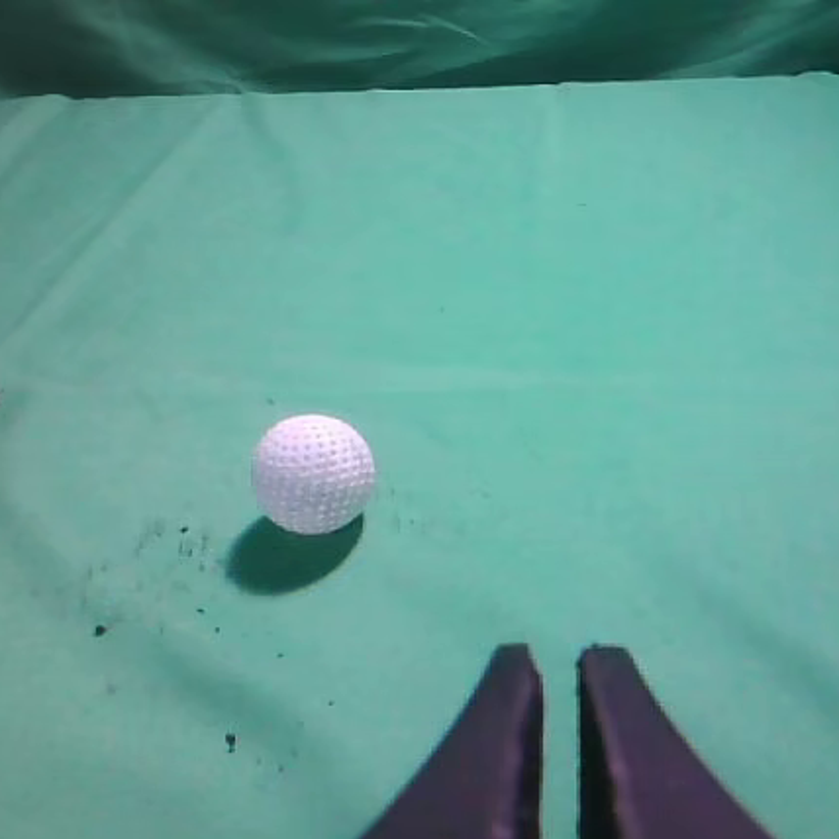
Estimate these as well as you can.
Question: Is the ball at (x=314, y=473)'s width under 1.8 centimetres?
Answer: No.

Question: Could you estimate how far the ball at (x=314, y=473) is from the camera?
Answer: Approx. 30 centimetres.

